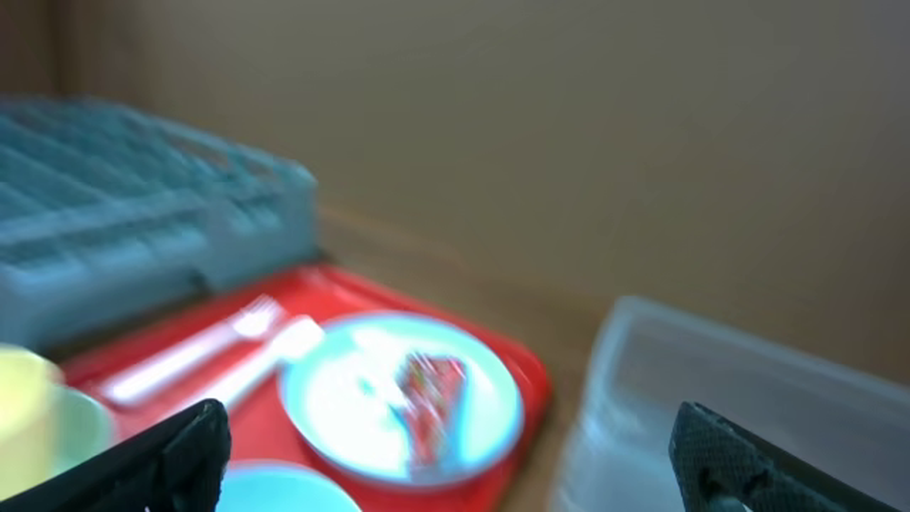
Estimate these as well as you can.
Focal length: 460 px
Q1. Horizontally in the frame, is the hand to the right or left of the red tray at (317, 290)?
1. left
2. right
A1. 2

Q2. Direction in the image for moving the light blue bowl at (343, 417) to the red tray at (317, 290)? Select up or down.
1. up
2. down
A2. 1

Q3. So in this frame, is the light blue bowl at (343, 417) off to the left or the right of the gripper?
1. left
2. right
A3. 1

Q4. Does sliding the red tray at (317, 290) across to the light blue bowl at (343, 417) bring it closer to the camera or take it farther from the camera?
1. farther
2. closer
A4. 2

